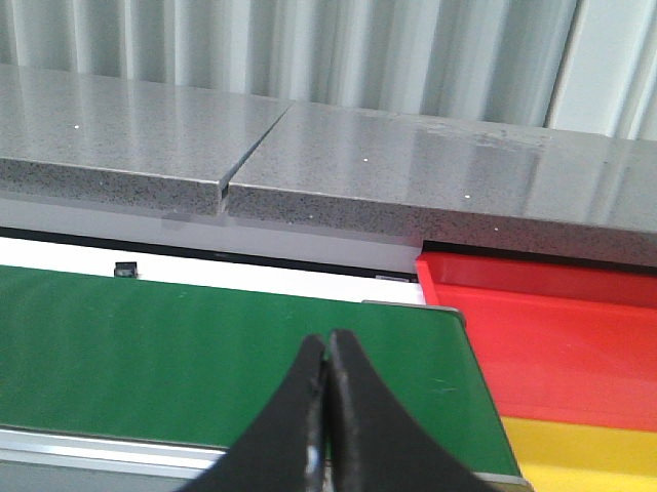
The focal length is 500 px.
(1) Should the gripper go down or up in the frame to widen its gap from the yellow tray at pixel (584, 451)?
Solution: up
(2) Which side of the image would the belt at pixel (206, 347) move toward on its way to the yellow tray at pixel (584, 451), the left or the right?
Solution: right
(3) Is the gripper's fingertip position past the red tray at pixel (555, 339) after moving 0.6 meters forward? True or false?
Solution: true
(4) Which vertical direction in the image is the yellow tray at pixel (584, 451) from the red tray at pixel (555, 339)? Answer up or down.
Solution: down
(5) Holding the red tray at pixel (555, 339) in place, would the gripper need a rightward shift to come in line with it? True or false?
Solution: true
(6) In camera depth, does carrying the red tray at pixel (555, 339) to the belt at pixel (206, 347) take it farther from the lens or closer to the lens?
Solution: closer
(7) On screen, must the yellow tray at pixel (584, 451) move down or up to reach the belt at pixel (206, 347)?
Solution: up
